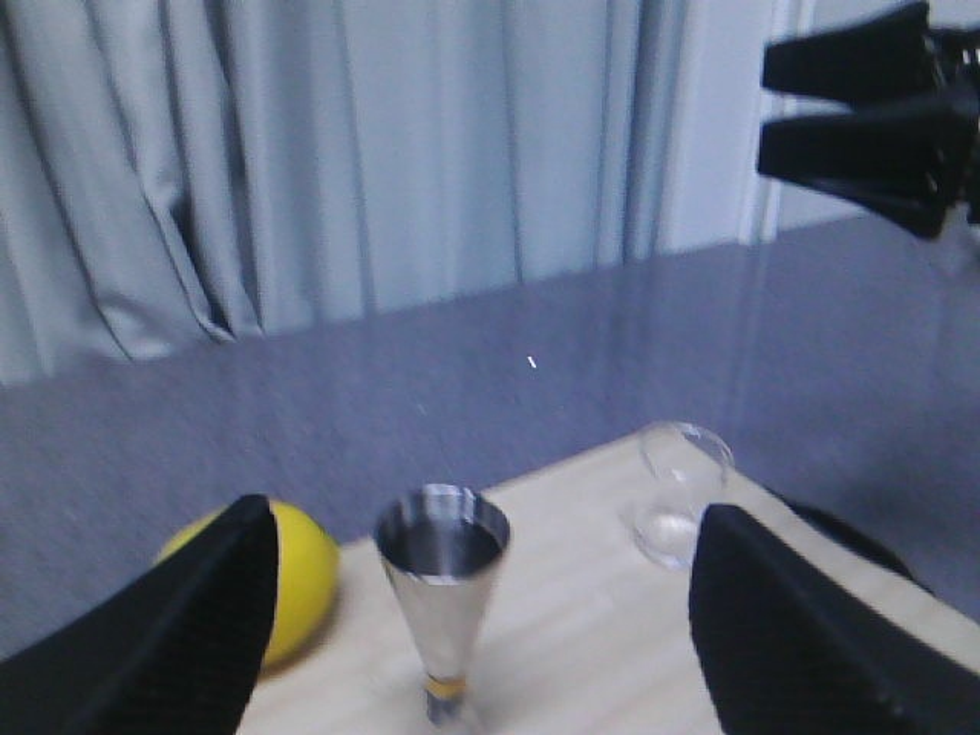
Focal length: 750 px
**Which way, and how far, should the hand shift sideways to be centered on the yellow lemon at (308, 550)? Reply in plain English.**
The sideways correction needed to align the end effector with the yellow lemon at (308, 550) is 7.8 centimeters to the left.

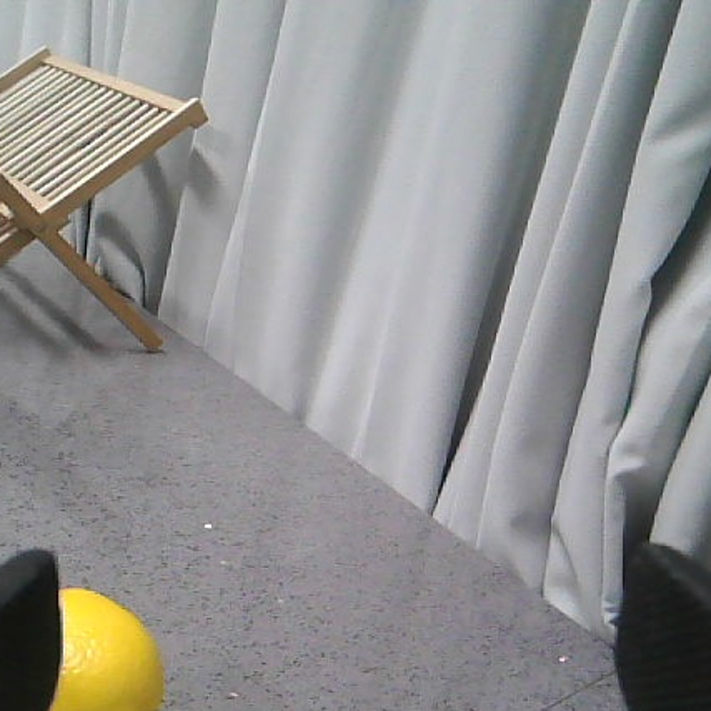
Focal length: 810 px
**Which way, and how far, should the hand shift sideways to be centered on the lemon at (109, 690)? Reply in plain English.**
The sideways correction needed to align the end effector with the lemon at (109, 690) is 9.8 centimeters to the left.

